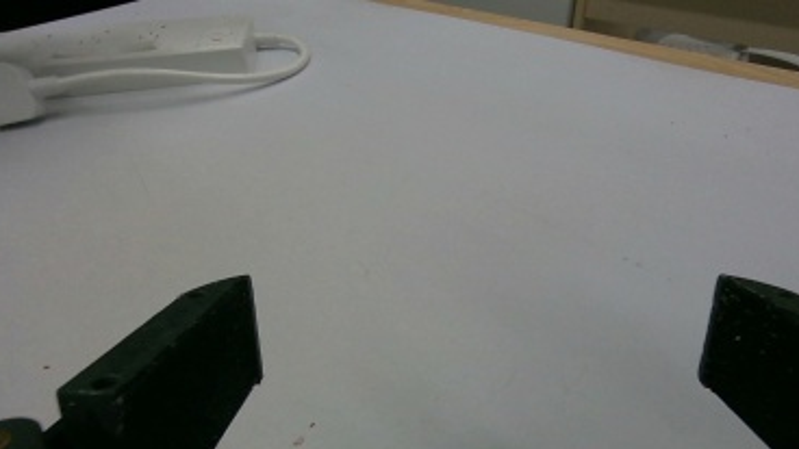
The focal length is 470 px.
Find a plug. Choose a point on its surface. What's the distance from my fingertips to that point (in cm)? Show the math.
Where the fingertips would meet: pixel (472, 287), depth ≈ 11.2 cm
Plug: pixel (9, 105), depth ≈ 31.1 cm
Forward = object depth - fingertip depth = 31.1 - 11.2 = 19.9 cm
Right of the fingertips ≈ -29.1 cm
Down from the fingertips ≈ -10.9 cm
Distance = √(forward² + right² + down²) = √(19.9² + (-29.1)² + (-10.9)²) = 36.9 cm
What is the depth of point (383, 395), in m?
0.161
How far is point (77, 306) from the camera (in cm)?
19.5
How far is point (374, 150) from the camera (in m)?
0.281
